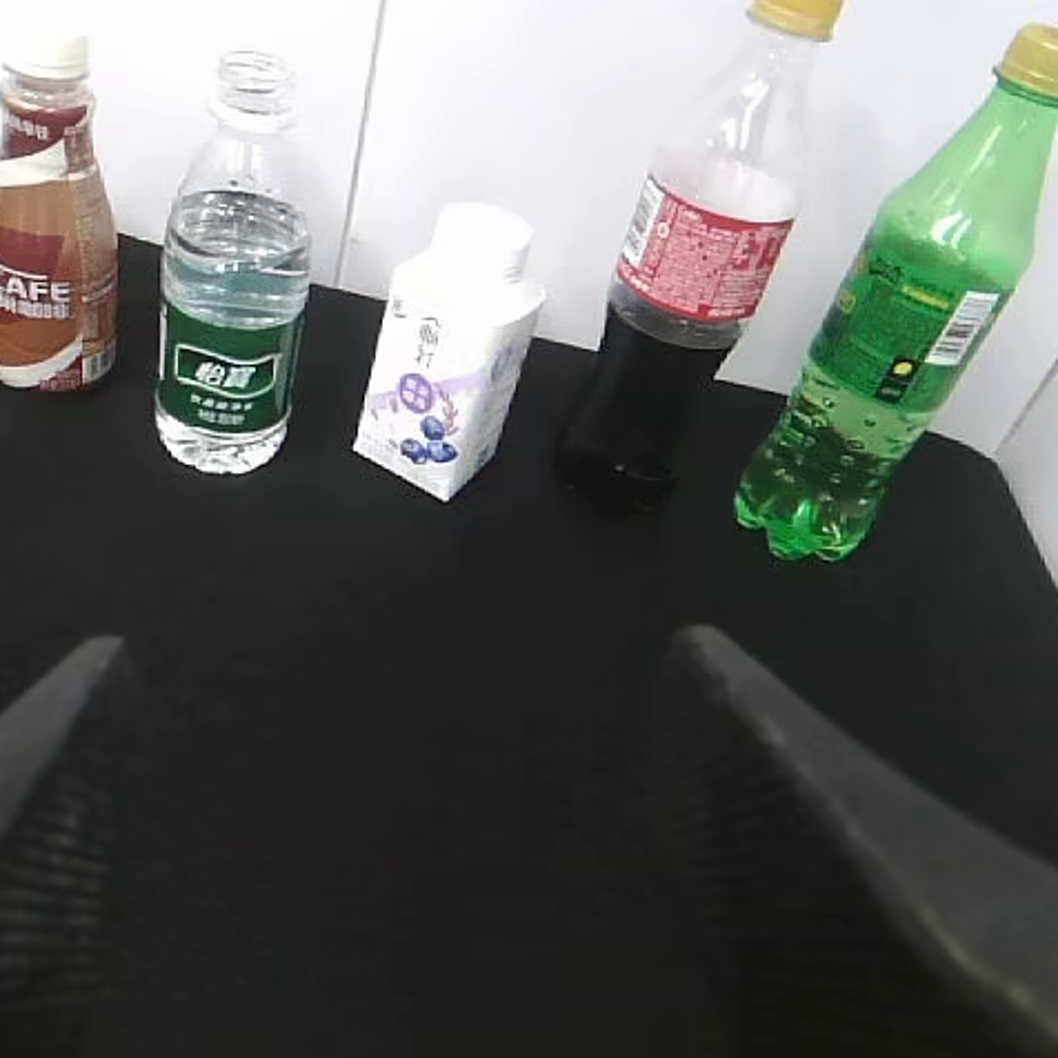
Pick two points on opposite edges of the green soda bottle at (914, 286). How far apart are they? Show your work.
Actual size: about 5.7 cm
Endpoints: (859, 254), (987, 330)
Size in the image = sqrt((987 - 859)^2 + (330 - 254)^2) = 149 px
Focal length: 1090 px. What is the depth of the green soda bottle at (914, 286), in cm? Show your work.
Depth = focal length * actual size / size in the image = 1090 * 5.7 / 149 = 41.7 cm
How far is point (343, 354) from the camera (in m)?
0.57
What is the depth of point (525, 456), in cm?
53.1
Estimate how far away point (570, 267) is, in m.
0.62
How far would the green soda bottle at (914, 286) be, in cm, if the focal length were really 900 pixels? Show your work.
Depth = focal length * actual size / size in the image = 900 * 5.7 / 149 = 34.4 cm
